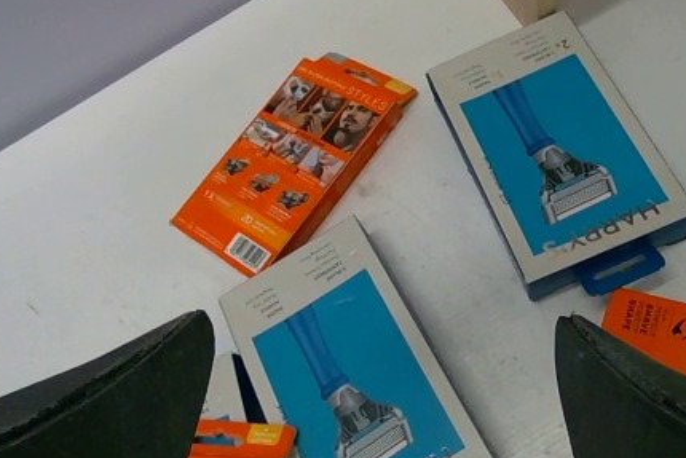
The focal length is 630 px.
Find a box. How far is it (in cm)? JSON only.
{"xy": [586, 201], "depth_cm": 39.5}
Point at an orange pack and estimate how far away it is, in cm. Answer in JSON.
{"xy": [276, 182], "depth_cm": 47.0}
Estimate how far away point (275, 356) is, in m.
0.41
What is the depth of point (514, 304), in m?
0.41
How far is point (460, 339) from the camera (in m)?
0.41
